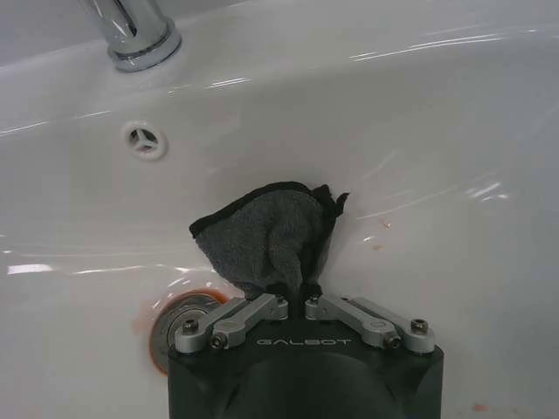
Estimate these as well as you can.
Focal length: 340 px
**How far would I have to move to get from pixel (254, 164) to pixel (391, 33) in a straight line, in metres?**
It comes to 0.112 m.

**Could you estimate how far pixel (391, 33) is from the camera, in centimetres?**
18.5 cm or so.

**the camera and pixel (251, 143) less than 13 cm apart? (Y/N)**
N

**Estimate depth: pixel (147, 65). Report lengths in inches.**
Pixel (147, 65) sits about 9.0 in away.

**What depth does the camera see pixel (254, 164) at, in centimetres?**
It's about 23.4 cm away.

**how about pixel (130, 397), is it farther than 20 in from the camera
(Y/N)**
N

